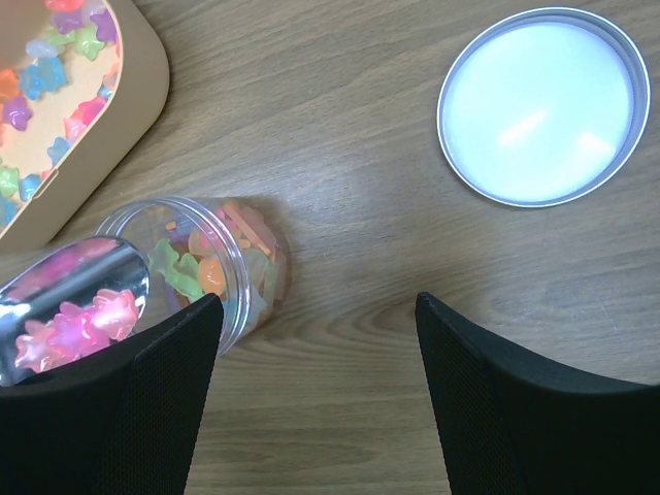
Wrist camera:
is the gripper right of the silver metal scoop -> yes
Is the round silver metal lid positioned less than 19 cm from the arm's fingertips? -> yes
